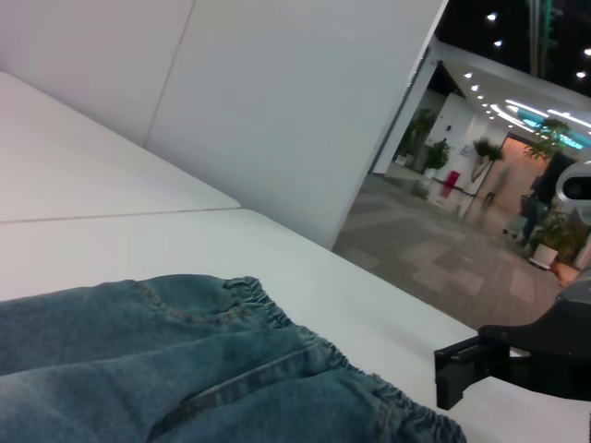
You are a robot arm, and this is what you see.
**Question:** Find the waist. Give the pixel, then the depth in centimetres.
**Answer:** (278, 318), 45.1 cm

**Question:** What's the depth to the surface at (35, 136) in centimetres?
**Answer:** 75.2

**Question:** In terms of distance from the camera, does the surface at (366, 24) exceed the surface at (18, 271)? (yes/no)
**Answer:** Yes.

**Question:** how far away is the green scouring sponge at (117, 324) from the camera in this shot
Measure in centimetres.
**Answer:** Green scouring sponge not found.

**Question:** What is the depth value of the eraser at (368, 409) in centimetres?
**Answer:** Eraser not found.

